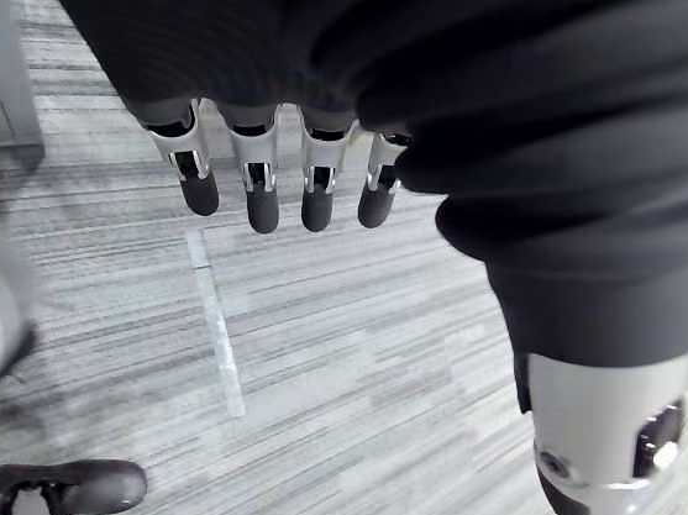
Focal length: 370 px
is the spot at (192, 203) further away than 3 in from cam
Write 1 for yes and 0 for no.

1

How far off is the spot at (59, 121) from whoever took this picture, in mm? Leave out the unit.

542

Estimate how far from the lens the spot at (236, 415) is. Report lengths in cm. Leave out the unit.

59.6

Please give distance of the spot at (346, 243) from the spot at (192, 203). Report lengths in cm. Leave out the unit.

59.3

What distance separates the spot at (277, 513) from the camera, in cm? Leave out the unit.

60.4

